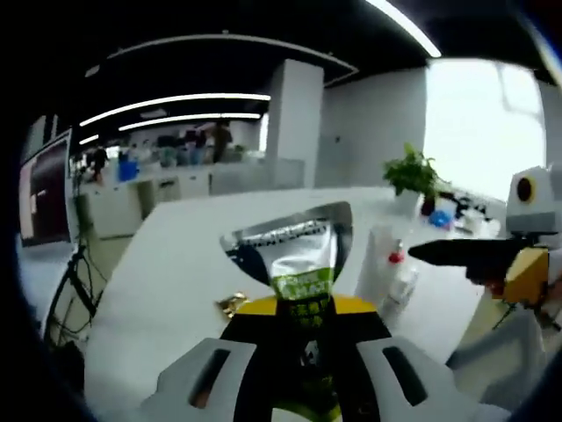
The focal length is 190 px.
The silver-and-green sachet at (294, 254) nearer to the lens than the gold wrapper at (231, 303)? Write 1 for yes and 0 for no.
1
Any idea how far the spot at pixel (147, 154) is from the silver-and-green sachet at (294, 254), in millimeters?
about 5613 mm
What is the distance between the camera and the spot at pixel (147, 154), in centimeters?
about 358.8 cm
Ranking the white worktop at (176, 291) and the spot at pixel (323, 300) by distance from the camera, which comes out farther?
the white worktop at (176, 291)
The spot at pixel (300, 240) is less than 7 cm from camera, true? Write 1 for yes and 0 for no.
0
